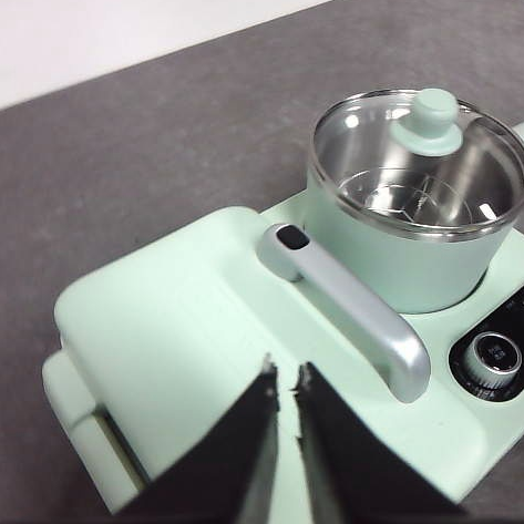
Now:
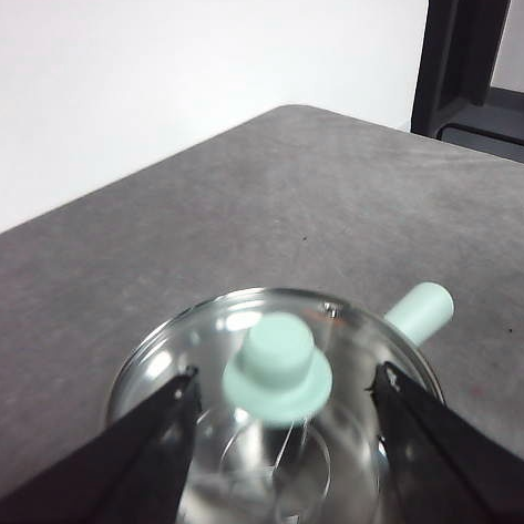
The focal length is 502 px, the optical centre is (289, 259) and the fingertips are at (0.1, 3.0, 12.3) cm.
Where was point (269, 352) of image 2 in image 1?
[428, 106]
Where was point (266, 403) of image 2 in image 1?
[417, 142]
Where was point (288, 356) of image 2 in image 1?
[440, 110]
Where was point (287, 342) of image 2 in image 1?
[440, 102]
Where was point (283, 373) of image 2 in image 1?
[434, 120]
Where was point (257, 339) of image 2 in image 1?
[422, 98]
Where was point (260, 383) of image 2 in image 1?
[415, 131]
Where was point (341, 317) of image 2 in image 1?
[471, 119]
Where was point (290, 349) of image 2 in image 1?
[442, 106]
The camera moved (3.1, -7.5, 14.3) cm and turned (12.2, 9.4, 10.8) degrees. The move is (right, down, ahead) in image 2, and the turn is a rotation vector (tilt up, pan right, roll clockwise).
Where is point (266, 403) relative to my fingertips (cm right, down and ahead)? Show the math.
In image 1: (417, 142)
Lens distortion: small
With the camera's turn undone = (417, 142) rotated by (-12.2, -9.4, -10.8) degrees = (317, 239)
Disparity in y = 239 - 403 = -164 px
Pixels from centre = 239 - 259 = -20 px
Depth = (focal length × move down - pixels from centre × move ahead) / disparity = (502 × (-7.5) - (-20) × 14.3) / (-164) = (-3765 - (-286)) / (-164) = -3479 / (-164) = 21.2 cm
Right of the camera = (x - centre x) × depth / focal length = (266 - 289) × 21.2 / 502 = -1.0 cm
Down from the camera = (y - centre y) × depth / focal length = (403 - 259) × 21.2 / 502 = 6.1 cm
From the fingertips = (right, down, depth) - fingertips = (-1.0, 6.1, 21.2) - (0.1, 3.0, 12.3) = (-1.1, 3.1, 8.9) cm
If I closed now, would that point be between the fingertips? no
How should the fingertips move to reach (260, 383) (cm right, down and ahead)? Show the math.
In image 1: (415, 131)
Lens distortion: small
With the camera's turn undone = (415, 131) rotated by (-12.2, -9.4, -10.8) degrees = (313, 229)
Disparity in y = 229 - 383 = -154 px
Pixels from centre = 229 - 259 = -30 px
Depth = (focal length × move down - pixels from centre × move ahead) / disparity = (502 × (-7.5) - (-30) × 14.3) / (-154) = (-3765 - (-429)) / (-154) = -3336 / (-154) = 21.7 cm
Right of the camera = (x - centre x) × depth / focal length = (260 - 289) × 21.7 / 502 = -1.3 cm
Down from the camera = (y - centre y) × depth / focal length = (383 - 259) × 21.7 / 502 = 5.4 cm
From the fingertips = (right, down, depth) - fingertips = (-1.3, 5.4, 21.7) - (0.1, 3.0, 12.3) = (-1.4, 2.4, 9.4) cm
If I closed now, would that point be between the fingertips? no
